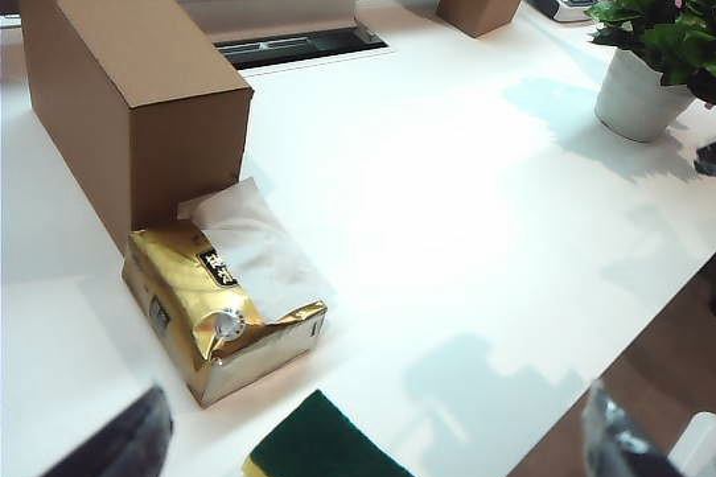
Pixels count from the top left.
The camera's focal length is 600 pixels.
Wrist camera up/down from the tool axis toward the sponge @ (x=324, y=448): down
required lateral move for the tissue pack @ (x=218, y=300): left
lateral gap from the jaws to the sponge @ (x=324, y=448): left by 6.9 cm
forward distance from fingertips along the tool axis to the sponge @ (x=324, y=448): 20.7 cm
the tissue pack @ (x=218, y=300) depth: 43.9 cm
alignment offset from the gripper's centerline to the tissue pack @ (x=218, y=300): left by 15.0 cm, down by 21.7 cm
